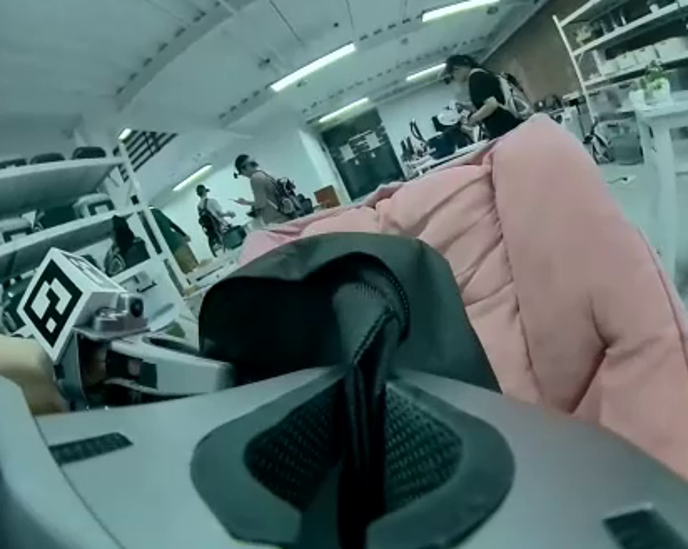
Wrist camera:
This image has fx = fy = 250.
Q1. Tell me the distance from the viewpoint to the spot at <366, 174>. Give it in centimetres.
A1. 487.8cm

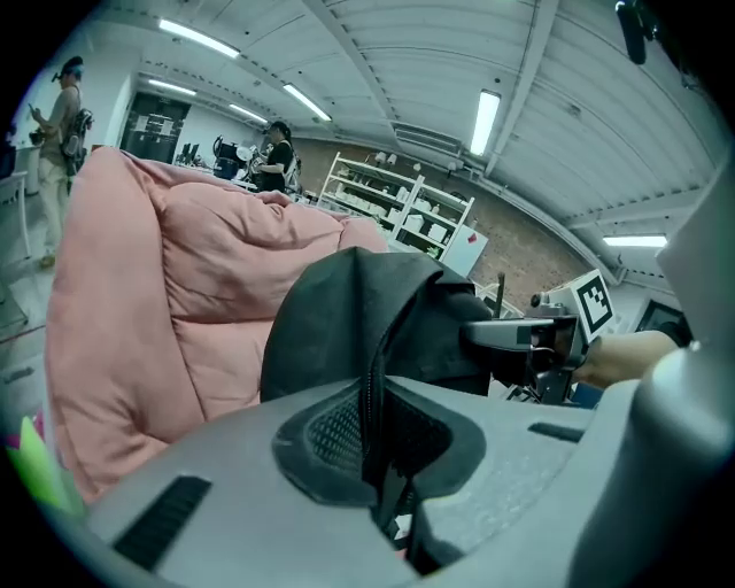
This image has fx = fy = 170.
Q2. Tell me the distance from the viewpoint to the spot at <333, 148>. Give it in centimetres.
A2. 375.3cm

